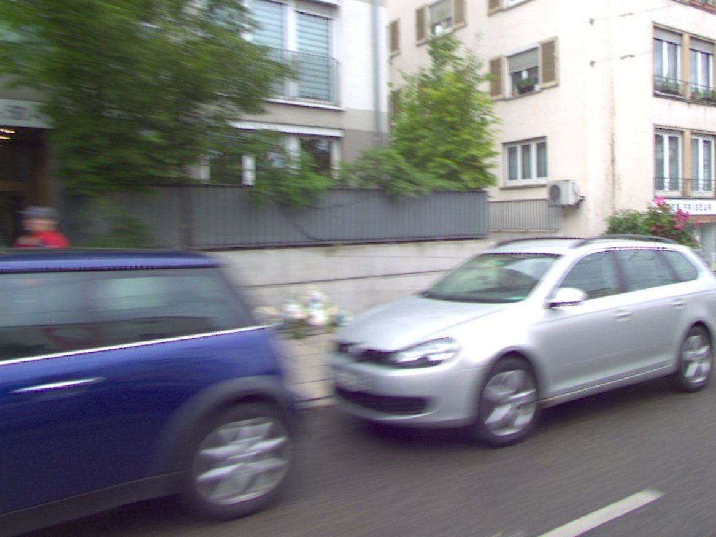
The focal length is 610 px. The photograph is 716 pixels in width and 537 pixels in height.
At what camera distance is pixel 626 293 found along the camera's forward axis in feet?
17.0

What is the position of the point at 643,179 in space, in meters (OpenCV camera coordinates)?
(7.85, -2.34, 15.98)

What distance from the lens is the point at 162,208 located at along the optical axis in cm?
829

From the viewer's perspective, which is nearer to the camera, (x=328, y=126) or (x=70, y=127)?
(x=70, y=127)

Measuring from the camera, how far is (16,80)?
9.30m

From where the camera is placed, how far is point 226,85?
767 cm

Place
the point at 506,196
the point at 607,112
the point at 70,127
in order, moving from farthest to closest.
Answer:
the point at 506,196 > the point at 607,112 > the point at 70,127

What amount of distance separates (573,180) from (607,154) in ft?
4.58

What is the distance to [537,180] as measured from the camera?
18012mm

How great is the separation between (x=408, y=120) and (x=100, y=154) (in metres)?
8.09

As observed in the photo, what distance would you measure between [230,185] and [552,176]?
11.6 meters

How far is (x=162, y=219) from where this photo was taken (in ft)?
27.3

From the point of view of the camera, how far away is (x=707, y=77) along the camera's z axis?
58.3ft

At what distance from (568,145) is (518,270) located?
11.8 metres

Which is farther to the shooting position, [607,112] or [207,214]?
[607,112]

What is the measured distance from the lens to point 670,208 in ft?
46.2

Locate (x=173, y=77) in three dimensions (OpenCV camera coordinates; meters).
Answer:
(-2.04, -2.05, 6.88)

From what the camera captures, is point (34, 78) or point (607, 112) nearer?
point (34, 78)

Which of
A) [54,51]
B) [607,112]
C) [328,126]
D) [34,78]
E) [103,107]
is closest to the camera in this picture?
[54,51]

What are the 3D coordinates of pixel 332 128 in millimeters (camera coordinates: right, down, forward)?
(-545, -2938, 13211)

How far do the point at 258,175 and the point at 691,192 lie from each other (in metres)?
13.7

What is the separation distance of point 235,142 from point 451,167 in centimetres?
488

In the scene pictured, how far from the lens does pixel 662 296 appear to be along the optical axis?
5.34 m
